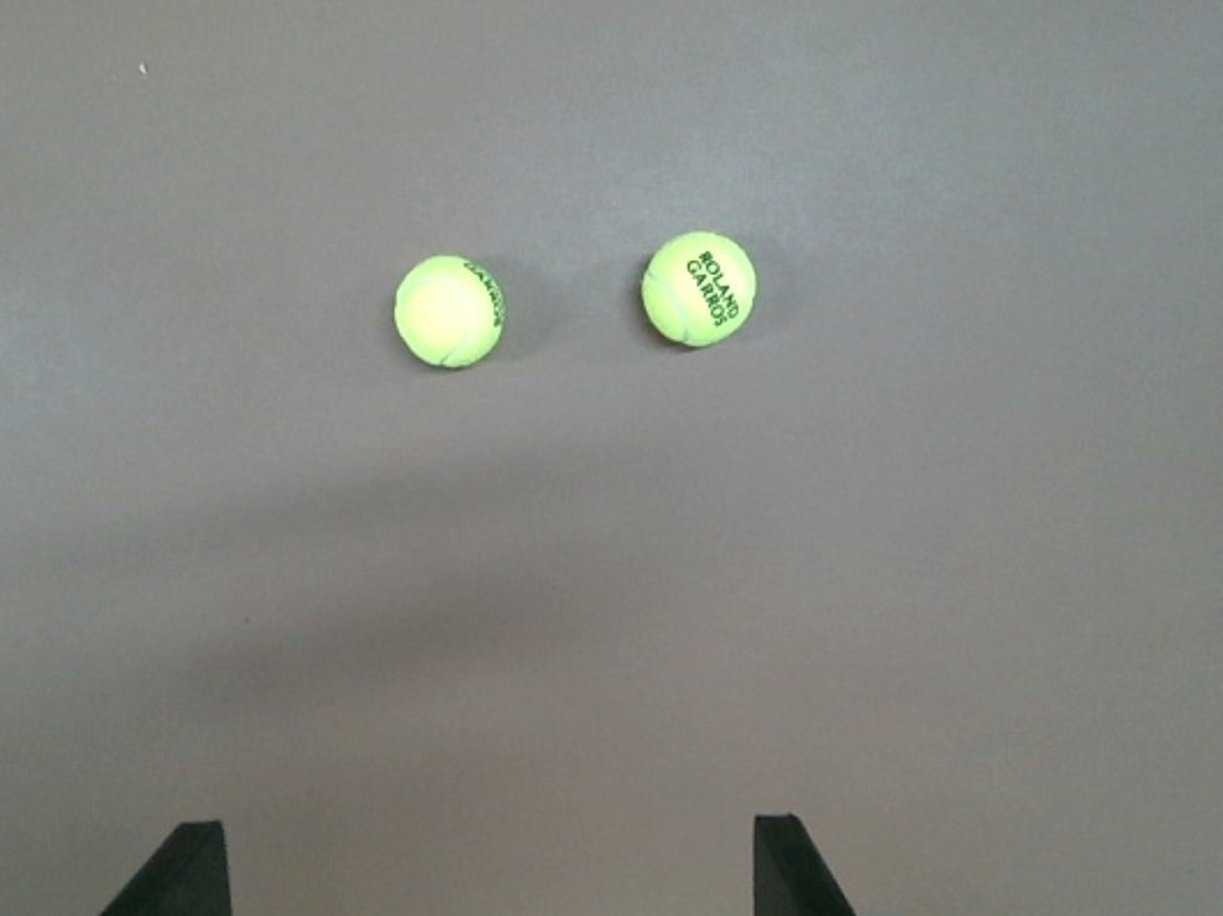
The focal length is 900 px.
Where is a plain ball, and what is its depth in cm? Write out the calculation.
Pixel: (451, 312)
Opposite edges: (448, 254), (448, 368)
Apparent size = 368 - 254 = 114 px
Actual size ≈ 6.7 cm
Distance = focal length · actual size / apparent size = 900 · 6.7 / 114 = 52.9 cm
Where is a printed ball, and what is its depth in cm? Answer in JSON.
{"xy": [702, 287], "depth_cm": 52.9}
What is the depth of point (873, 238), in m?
0.575
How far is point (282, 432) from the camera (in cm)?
60.7
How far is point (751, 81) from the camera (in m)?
0.558
